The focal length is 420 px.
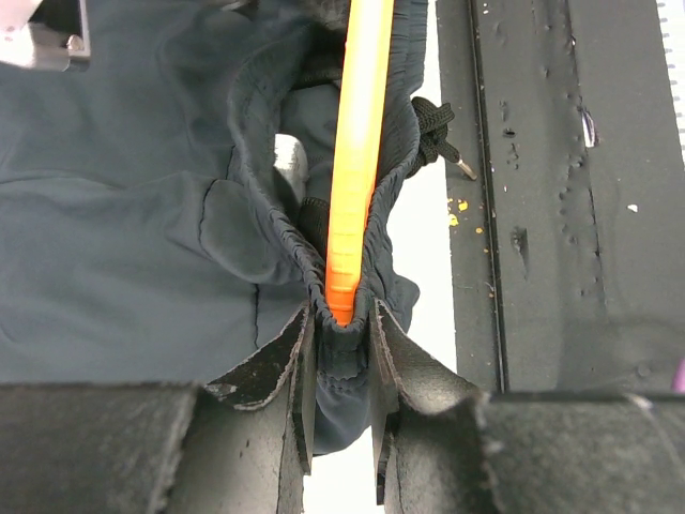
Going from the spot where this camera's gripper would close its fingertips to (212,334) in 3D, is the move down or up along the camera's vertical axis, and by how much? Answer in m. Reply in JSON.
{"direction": "down", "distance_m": 0.031}

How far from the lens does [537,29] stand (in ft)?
0.938

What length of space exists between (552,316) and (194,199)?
24.4cm

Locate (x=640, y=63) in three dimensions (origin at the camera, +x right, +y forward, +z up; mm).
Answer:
(189, 268, 126)

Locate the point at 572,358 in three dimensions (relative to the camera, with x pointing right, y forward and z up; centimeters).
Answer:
(13.5, 25.2, -6.0)

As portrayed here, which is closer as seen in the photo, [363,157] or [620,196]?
[363,157]

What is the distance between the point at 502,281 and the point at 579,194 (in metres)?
0.073

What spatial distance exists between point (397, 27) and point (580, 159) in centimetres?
15.6

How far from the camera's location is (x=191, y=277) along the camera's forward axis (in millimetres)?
279

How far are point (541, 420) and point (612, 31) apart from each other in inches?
13.10

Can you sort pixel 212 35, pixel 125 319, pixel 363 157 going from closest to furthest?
pixel 363 157
pixel 125 319
pixel 212 35

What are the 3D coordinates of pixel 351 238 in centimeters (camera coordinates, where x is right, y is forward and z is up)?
(0.1, 13.3, 0.6)

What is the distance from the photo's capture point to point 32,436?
0.032 metres

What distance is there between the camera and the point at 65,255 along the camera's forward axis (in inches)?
11.90

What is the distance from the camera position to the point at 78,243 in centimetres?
30.2

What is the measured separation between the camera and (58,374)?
0.930 ft

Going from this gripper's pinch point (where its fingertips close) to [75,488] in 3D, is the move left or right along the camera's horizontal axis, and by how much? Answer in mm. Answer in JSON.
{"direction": "left", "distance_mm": 18}

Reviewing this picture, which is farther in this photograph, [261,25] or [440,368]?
[261,25]

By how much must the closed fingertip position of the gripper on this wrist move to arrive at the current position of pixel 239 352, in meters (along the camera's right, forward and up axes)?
(-0.068, 0.116, -0.041)

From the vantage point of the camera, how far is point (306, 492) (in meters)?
0.071

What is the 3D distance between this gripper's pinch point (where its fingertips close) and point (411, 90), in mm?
113

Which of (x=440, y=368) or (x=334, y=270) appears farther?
(x=334, y=270)

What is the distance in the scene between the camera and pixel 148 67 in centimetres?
33.1

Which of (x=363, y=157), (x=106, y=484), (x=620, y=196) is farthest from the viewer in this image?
(x=620, y=196)

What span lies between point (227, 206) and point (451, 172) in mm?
153

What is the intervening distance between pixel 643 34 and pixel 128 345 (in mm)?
397

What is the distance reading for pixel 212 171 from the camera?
29.9 centimetres
